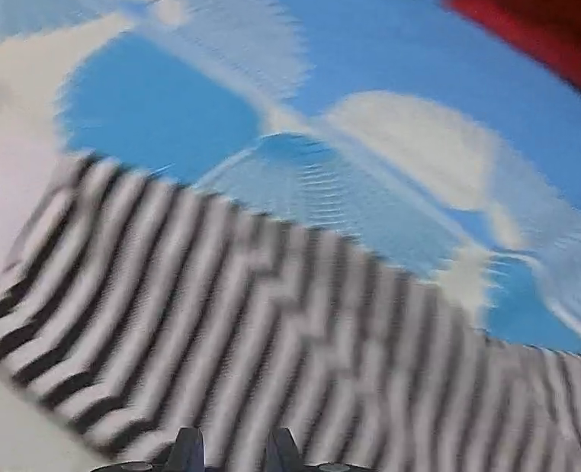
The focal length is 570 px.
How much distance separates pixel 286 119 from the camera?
33.8 cm

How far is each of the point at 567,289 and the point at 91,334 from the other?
304 millimetres

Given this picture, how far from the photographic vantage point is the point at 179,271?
0.795 feet

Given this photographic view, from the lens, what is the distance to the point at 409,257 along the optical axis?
30.8 cm

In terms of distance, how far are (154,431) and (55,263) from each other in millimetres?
85

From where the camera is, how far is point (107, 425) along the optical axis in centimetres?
19.1

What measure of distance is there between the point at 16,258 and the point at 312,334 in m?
0.13

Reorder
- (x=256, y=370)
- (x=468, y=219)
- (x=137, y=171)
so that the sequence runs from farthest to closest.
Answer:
(x=468, y=219), (x=137, y=171), (x=256, y=370)

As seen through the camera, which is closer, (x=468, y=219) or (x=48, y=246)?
(x=48, y=246)

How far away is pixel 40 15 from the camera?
320 mm

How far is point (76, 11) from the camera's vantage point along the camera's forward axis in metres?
0.33

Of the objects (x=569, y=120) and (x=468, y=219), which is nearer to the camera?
(x=468, y=219)

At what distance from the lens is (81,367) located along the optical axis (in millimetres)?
202

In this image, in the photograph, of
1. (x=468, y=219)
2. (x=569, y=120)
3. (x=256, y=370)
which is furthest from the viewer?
(x=569, y=120)

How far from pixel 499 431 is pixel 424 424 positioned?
1.69 inches

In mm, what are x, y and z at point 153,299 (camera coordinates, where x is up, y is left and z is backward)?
(-26, 57, -231)

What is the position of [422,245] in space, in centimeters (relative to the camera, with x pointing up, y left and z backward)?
(-0.4, -7.5, -31.7)

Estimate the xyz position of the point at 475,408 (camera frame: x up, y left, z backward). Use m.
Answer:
(-0.079, -0.088, -0.248)

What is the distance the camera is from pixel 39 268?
221mm

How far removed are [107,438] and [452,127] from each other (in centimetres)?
33.0

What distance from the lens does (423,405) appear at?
24.0 centimetres

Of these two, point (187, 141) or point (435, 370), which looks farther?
point (187, 141)

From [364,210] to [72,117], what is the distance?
16.7cm
